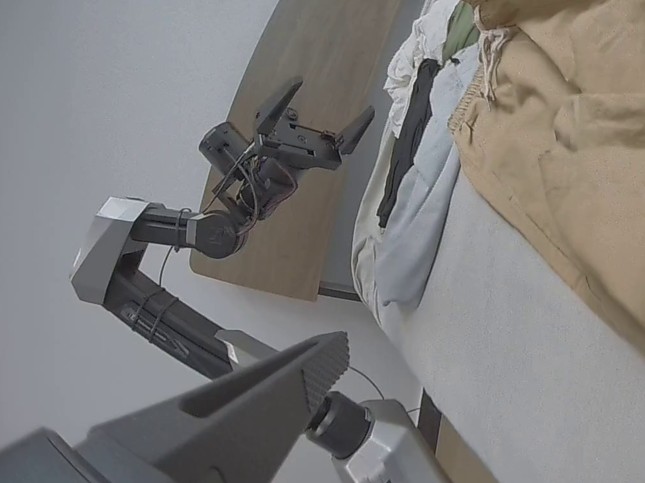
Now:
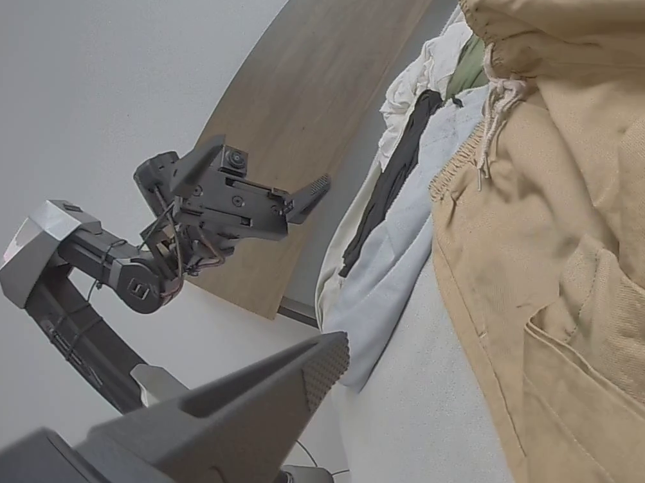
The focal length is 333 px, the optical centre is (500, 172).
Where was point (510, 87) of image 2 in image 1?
[498, 34]
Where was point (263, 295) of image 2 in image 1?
[302, 281]
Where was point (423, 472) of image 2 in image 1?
[486, 321]
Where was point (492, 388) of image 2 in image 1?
[526, 226]
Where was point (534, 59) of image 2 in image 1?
[512, 10]
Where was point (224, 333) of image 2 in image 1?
[268, 321]
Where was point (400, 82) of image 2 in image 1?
[398, 60]
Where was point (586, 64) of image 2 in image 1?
[549, 3]
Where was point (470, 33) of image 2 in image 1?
[456, 4]
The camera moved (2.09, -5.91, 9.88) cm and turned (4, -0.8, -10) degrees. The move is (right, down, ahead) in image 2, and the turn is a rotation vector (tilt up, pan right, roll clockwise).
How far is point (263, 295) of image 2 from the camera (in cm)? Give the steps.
Match in image 1: (302, 281)
Lens distortion: too large to triangulate
Depth by eye ~ 73.1 cm
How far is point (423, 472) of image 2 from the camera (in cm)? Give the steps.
Match in image 1: (486, 321)
Lens distortion: too large to triangulate
Depth by eye ~ 18.2 cm
